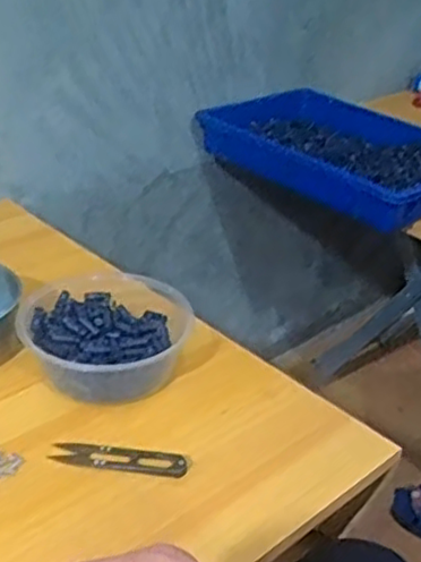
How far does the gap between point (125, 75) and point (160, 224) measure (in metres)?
0.225

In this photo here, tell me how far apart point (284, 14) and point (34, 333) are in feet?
2.146

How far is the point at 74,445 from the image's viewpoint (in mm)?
547

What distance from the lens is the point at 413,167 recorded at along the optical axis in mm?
948

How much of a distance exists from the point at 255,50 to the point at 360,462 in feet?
2.176

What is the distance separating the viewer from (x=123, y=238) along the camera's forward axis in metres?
1.043

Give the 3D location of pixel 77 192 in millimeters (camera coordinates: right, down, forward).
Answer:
(-168, -111, 957)

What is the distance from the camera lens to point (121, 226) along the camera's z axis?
1.030 metres

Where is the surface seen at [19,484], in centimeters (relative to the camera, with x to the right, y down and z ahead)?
(-13.3, 14.1, 51.4)

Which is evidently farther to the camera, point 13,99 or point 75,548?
point 13,99

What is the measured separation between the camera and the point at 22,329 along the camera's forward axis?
23.07 inches

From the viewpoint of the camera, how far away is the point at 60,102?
2.894 feet

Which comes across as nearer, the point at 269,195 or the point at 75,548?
the point at 75,548

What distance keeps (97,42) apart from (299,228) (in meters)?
0.496

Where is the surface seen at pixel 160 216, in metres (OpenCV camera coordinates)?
(-0.071, -0.089, 1.069)

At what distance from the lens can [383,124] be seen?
959mm

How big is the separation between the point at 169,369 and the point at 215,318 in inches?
24.83

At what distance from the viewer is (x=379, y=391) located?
4.343 feet

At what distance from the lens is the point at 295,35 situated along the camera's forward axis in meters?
1.083

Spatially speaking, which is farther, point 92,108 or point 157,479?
point 92,108

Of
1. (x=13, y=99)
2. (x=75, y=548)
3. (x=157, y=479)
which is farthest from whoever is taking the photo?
(x=13, y=99)

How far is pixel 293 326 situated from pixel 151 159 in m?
0.482

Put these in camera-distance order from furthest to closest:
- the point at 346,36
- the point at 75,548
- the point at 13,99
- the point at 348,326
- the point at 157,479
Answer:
the point at 348,326 > the point at 346,36 > the point at 13,99 > the point at 157,479 > the point at 75,548
